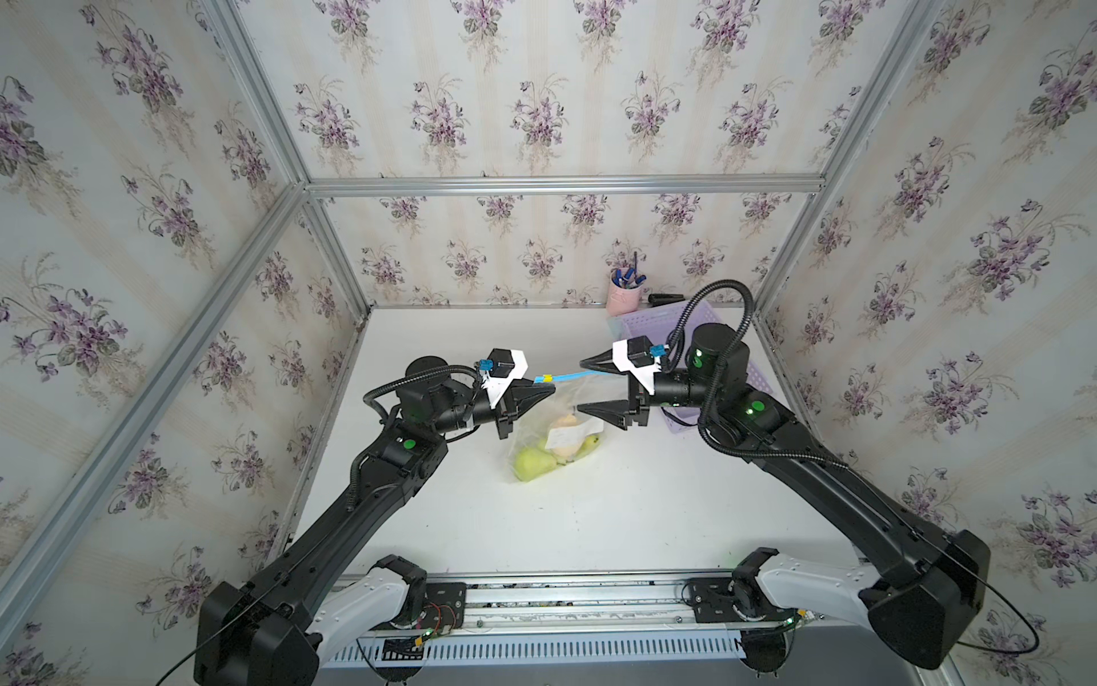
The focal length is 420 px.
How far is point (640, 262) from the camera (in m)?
1.173
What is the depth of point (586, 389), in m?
0.694
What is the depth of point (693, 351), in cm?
54.1
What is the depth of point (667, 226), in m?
1.087
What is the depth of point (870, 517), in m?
0.432
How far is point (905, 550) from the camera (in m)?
0.408
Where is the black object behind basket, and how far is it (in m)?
(655, 299), 1.244 m
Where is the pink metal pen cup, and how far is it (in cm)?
(619, 300), 115.0 cm
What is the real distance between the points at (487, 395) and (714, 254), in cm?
84.1
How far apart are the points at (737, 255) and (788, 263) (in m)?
0.130
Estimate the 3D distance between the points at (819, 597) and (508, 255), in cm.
95.4
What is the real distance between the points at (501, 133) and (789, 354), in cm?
93.9
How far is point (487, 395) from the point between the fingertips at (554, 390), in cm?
10.9
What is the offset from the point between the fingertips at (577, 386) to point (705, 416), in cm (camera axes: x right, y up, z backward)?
16.0, -3.0, 8.4
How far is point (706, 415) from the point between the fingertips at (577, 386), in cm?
18.4
